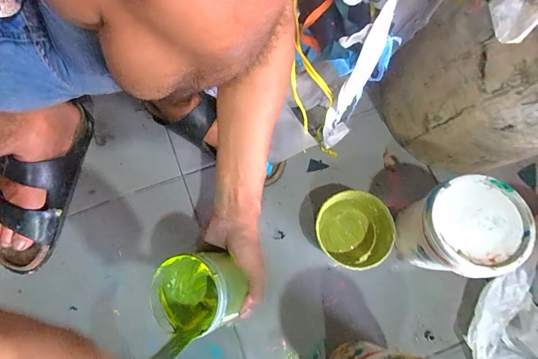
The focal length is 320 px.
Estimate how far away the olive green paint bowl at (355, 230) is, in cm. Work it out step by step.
Edges: (315, 229), (395, 229)
Actual size ~ 12.5 cm
Size in pixels = 395 - 315 = 80 px
Depth = focal length * actual size / size in pixels = 320 * 12.5 / 80 = 50.0 cm
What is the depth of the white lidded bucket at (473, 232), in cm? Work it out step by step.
Edges: (395, 226), (536, 226)
Actual size ~ 20.2 cm
Size in pixels = 536 - 395 = 141 px
Depth = focal length * actual size / size in pixels = 320 * 20.2 / 141 = 45.8 cm
